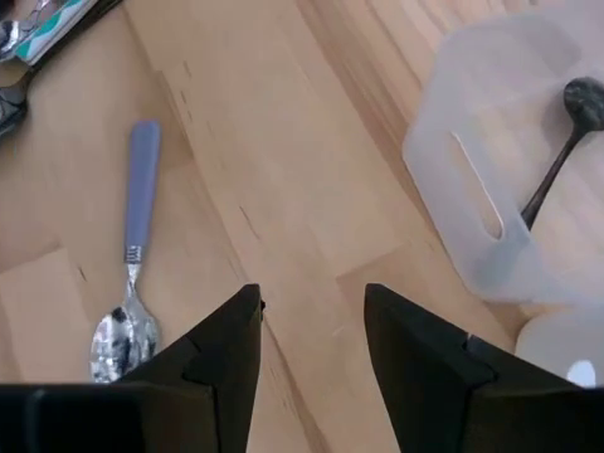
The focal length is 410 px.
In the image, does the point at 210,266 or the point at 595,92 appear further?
the point at 595,92

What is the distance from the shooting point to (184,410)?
40 mm

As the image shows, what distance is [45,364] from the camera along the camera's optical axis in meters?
0.217

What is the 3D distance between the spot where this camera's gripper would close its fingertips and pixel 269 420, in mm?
142

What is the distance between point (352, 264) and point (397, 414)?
16.3cm

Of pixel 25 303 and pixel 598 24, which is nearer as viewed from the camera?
pixel 25 303

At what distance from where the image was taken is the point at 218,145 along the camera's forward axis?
0.263 meters

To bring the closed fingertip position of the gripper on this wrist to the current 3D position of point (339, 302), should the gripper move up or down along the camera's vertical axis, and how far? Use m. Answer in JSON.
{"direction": "down", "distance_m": 0.026}

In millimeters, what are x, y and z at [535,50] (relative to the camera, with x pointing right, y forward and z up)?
(171, 306, 129)

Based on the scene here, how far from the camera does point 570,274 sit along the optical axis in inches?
10.15

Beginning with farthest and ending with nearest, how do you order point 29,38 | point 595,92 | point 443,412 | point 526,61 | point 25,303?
point 526,61 > point 595,92 > point 29,38 > point 25,303 > point 443,412

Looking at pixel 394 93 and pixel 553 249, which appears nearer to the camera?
pixel 553 249

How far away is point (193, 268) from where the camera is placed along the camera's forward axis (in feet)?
0.786

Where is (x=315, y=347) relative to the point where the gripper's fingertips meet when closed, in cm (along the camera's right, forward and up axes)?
(0.3, 12.4, -5.0)

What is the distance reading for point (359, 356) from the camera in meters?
0.234

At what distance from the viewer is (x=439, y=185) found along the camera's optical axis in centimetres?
26.7

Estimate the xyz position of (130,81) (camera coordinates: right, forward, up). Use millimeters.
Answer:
(-117, 271, 99)

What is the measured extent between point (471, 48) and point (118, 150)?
0.259 m

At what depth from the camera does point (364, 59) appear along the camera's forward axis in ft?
0.956

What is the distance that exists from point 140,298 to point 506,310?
217 millimetres

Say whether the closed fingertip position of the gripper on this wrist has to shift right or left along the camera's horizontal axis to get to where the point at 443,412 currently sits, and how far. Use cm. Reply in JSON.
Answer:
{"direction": "right", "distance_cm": 1.9}

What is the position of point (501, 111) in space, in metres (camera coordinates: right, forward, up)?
(0.138, 0.288, 0.080)

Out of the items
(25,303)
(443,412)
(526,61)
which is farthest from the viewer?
(526,61)

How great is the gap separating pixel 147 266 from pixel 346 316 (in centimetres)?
12.1

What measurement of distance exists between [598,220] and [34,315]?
1.153 ft

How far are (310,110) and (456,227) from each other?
0.399 feet

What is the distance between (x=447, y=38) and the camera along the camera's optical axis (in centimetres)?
30.3
